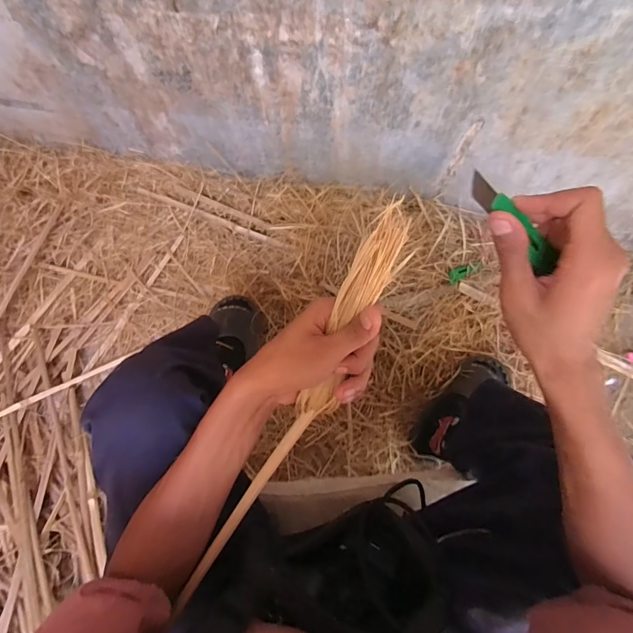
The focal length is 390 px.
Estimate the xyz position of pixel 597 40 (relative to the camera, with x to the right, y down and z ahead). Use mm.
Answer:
(409, -405, 565)

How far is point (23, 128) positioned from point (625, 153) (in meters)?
1.358

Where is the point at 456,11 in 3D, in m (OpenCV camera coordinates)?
(0.202, -0.444, 0.553)

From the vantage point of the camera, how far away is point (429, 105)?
71.2 cm

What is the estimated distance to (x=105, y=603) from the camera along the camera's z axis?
350mm

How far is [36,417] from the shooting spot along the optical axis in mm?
945

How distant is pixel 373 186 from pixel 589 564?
0.810m

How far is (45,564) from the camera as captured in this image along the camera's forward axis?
0.867 meters

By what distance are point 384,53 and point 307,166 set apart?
335 millimetres

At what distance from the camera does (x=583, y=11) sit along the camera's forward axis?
532mm

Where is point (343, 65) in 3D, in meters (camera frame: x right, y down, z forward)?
(0.046, -0.437, 0.661)

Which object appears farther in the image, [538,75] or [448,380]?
[448,380]

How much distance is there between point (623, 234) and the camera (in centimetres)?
100.2

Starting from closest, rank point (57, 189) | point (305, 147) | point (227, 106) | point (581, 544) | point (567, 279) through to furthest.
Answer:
point (567, 279) → point (581, 544) → point (227, 106) → point (305, 147) → point (57, 189)

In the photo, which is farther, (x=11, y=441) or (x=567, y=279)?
(x=11, y=441)

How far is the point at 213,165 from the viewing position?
3.221 feet

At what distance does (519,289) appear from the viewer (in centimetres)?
29.8

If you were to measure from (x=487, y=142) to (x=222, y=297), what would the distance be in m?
0.707

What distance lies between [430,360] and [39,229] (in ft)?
3.452

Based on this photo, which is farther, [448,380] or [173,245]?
[173,245]

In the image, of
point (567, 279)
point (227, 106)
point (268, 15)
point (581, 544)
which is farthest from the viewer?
point (227, 106)

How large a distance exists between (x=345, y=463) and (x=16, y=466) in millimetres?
764

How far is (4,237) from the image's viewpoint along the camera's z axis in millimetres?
1003
